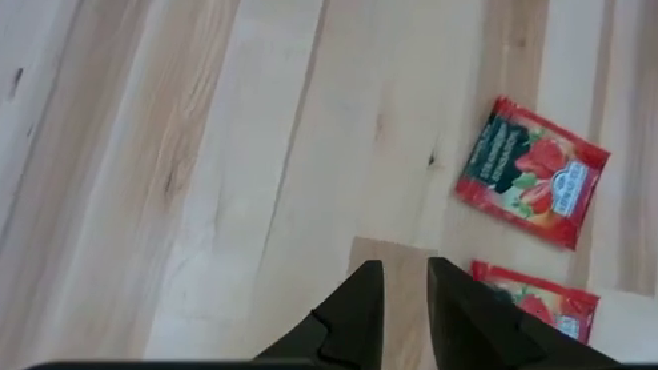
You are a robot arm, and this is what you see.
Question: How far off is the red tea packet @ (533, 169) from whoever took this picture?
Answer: The depth is 9 inches.

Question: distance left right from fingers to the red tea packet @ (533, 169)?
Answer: My estimate is 3 inches right.

